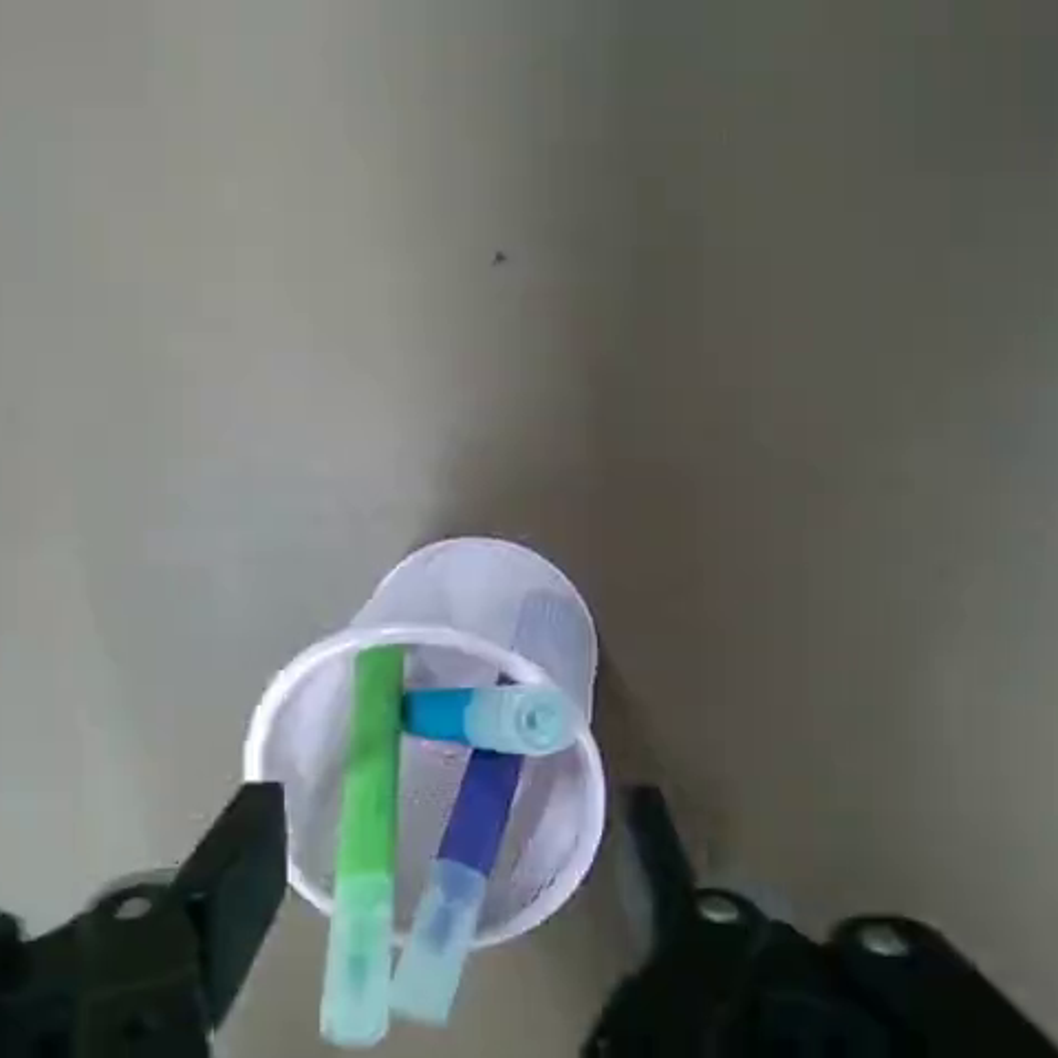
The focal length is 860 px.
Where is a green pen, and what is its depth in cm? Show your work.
Location: (360, 924)
Edge pixels: (341, 845), (396, 847)
Span in pixels = √((396 − 341)² + (847 − 845)²) = 55 px
Physical span ≈ 1.4 cm
Depth = focal length × physical span / span in pixels = 860 × 1.4 / 55 = 21.9 cm
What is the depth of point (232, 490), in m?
0.296
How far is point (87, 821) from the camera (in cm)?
34.0
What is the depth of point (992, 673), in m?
0.280
